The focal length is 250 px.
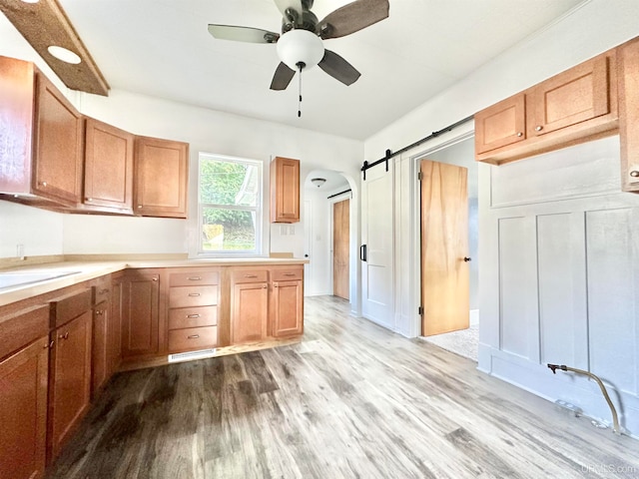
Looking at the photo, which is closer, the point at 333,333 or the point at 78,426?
the point at 78,426

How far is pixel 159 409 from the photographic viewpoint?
1735mm

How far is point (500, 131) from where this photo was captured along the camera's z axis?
1970 mm

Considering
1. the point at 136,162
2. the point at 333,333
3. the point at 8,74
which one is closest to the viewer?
the point at 8,74

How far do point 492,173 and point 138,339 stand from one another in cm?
357

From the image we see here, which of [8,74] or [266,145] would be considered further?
[266,145]

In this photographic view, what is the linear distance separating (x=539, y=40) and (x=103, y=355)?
4053 millimetres

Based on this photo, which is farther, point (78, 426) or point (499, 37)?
point (499, 37)

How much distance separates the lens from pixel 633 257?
5.02 feet

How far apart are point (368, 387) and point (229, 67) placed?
3088 millimetres

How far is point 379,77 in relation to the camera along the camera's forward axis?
2512mm

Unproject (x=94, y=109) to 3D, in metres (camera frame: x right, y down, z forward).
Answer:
(-2.39, -1.38, 2.69)

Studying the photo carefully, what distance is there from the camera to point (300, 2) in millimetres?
1445

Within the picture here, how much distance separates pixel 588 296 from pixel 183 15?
3.45 metres

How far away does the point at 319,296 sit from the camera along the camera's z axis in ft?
18.6

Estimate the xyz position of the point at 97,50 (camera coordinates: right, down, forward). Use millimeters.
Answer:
(-1912, -1629, 2186)

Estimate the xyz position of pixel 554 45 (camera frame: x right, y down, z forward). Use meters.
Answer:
(1.74, -1.43, 1.88)

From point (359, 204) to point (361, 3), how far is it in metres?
2.88

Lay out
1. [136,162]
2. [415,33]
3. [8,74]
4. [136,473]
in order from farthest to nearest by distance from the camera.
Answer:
[136,162]
[415,33]
[8,74]
[136,473]

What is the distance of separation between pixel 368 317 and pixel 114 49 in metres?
4.17

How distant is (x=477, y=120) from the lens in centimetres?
214

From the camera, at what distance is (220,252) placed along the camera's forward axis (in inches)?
127

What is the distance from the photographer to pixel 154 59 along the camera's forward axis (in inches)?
90.1
